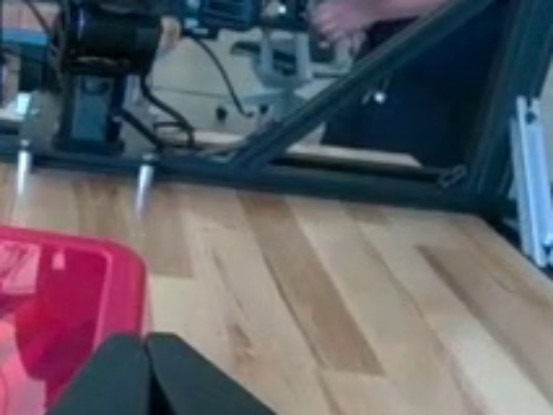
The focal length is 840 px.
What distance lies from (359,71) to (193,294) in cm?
33.3

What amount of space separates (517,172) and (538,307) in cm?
18.0

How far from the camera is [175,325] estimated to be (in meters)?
0.518

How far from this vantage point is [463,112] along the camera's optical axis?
1.033 m

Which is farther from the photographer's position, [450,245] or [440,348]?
[450,245]

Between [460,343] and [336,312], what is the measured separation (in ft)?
0.260

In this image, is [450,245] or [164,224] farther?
[450,245]

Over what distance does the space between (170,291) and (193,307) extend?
0.087ft

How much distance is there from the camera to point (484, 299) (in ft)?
2.164

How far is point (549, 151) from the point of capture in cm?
81.5

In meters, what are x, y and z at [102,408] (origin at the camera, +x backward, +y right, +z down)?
(-0.080, -0.017, 0.020)

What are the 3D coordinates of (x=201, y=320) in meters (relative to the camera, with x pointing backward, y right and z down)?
(-0.533, -0.049, 0.071)

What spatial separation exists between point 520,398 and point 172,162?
0.375 m

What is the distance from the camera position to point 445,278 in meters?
0.684

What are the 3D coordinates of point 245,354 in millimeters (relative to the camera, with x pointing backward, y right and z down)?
(-505, -20, 87)

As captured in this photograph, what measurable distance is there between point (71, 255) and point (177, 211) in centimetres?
29.1

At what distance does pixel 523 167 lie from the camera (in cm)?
80.5

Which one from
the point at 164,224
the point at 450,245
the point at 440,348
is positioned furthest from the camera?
the point at 450,245

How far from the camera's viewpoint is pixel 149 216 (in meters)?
0.684

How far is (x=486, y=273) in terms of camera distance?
70.8cm

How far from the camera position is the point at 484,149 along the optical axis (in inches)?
32.86

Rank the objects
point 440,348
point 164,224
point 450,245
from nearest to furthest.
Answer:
point 440,348 < point 164,224 < point 450,245

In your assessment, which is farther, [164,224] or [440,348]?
[164,224]
